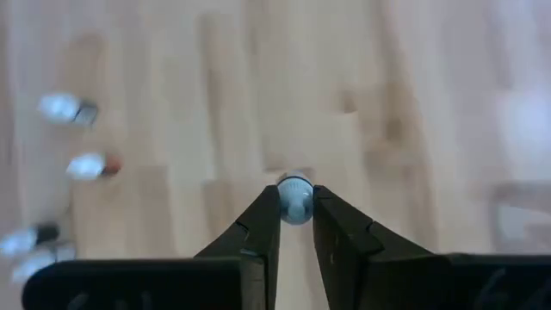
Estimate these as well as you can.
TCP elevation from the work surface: 141 mm
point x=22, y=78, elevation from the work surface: 0 mm
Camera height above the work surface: 251 mm
